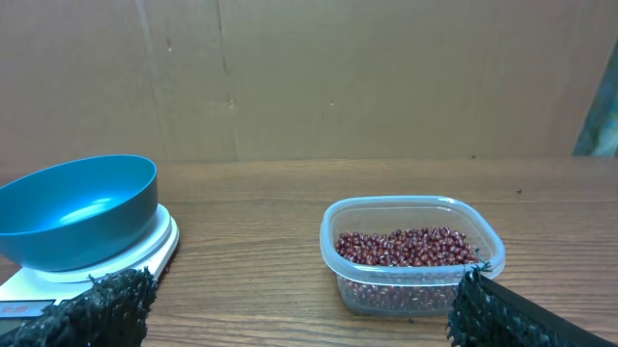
The gripper's remaining advance to be level with the blue bowl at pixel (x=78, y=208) is 26.9 centimeters.
The horizontal offset in the image from the tool tip to the blue bowl is 29.3 centimeters to the left.
Compared with the jaws, the white scale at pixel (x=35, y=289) is off to the left.
In the gripper's forward direction, the gap from the tips to the white scale measures 16.1 centimeters.
